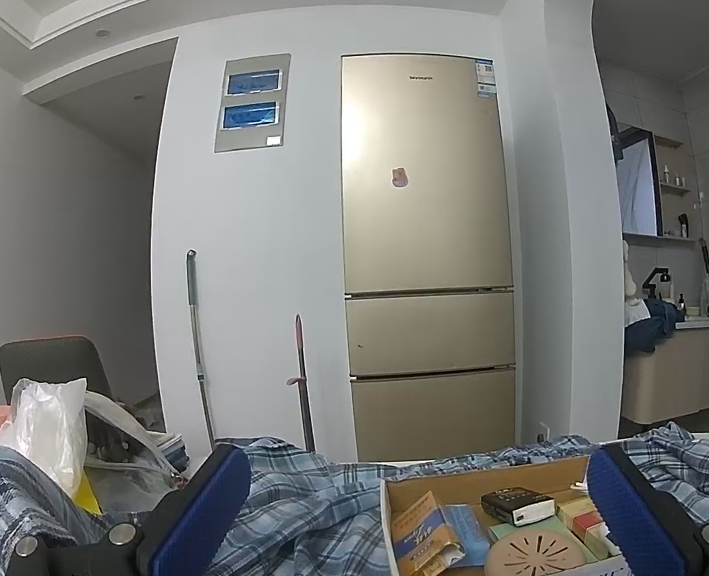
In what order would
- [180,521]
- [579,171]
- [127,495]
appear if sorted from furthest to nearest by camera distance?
[579,171] → [127,495] → [180,521]

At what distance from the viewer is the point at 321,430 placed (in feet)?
5.546

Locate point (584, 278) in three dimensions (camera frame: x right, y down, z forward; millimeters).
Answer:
(806, -49, 1266)

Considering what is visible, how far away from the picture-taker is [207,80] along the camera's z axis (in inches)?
68.40

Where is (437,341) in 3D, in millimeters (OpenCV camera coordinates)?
(250, 159, 1193)

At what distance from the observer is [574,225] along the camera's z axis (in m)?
1.272

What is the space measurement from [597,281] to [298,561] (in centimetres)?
137.6

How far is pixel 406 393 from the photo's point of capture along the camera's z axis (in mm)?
1190

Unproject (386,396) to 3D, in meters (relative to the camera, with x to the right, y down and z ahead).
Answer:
(0.093, 0.326, 1.191)

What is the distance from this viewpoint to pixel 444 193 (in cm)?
120.0

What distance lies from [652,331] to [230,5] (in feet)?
8.024

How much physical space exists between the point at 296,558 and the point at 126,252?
377.1 centimetres

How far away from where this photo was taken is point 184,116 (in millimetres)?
1735

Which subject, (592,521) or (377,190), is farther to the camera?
(377,190)

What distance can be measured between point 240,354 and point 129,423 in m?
1.333

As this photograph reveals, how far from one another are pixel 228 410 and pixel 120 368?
6.648 feet

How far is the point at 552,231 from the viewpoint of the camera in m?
1.404

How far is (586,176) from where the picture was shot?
1.273m

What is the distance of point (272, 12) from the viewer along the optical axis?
5.723 ft

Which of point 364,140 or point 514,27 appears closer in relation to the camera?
point 364,140

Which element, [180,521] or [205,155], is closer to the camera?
[180,521]

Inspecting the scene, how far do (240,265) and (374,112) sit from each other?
87.4cm

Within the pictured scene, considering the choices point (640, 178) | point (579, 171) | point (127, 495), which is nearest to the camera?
point (127, 495)
